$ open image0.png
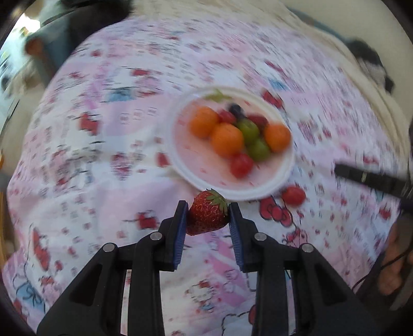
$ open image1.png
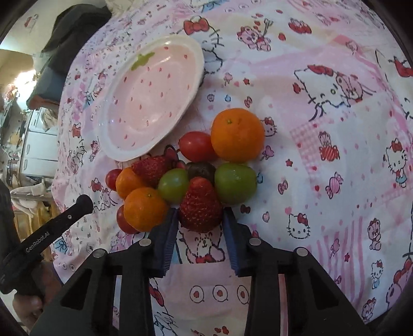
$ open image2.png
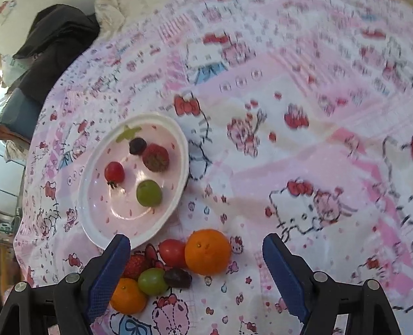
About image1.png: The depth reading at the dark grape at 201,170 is 127 millimeters.
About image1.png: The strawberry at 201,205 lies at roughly 107 millimeters from the camera.
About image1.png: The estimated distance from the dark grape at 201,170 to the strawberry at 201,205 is 32 millimeters.
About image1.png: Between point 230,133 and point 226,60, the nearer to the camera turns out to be point 230,133.
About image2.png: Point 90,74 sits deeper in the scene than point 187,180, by 268 millimeters.
